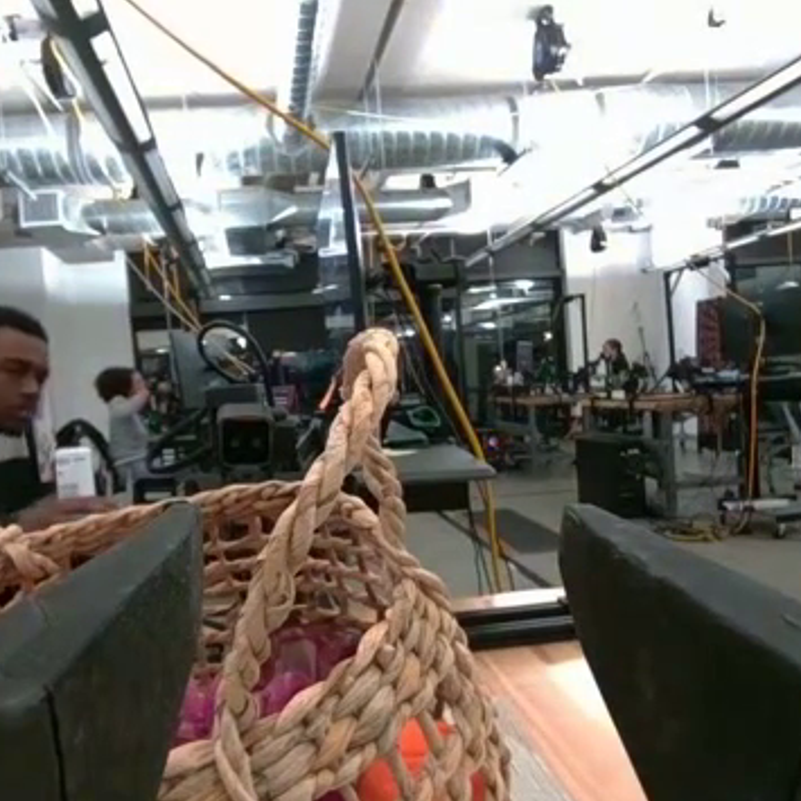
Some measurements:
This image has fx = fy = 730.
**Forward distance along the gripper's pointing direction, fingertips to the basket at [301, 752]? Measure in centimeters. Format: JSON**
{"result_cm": 5.1}

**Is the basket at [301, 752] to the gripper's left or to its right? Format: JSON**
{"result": "left"}

